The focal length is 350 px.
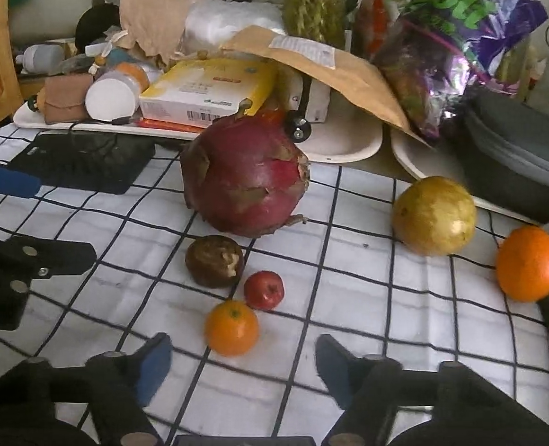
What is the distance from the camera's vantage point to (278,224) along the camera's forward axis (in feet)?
0.70

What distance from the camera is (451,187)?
0.21 metres

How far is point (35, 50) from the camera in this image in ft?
2.09

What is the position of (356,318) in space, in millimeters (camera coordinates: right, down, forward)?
(47, 54, 194)

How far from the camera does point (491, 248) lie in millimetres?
240

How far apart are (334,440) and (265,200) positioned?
0.496 ft

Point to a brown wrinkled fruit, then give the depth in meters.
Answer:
(214, 262), 0.198 meters

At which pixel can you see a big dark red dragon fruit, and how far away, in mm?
(246, 176), 190 mm

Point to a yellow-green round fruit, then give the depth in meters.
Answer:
(434, 215), 0.202 meters

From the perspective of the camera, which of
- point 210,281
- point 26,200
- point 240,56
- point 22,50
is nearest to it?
point 210,281

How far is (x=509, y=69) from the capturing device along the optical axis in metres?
0.33

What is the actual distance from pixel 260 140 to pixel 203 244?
6.8 centimetres

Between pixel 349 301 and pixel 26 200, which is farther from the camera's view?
pixel 26 200

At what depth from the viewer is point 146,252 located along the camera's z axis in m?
0.22

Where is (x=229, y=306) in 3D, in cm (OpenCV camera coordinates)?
(-2.1, 4.0, 16.5)

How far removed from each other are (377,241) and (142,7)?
0.33 m

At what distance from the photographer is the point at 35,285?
0.19 meters

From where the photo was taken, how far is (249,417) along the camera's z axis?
0.496 feet

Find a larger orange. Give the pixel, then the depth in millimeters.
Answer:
[529,264], 185 millimeters

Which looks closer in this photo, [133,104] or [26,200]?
[26,200]

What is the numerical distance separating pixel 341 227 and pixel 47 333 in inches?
8.09

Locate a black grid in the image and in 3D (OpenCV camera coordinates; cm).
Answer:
(83, 160), at (-16.8, -5.9, 28.0)

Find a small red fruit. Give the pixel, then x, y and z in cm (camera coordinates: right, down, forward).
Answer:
(264, 290), at (-0.5, 3.6, 18.8)
